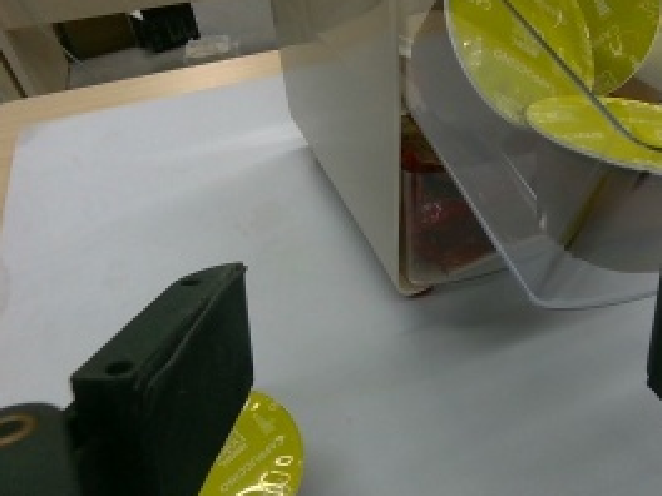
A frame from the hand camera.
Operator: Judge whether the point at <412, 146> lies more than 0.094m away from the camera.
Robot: yes
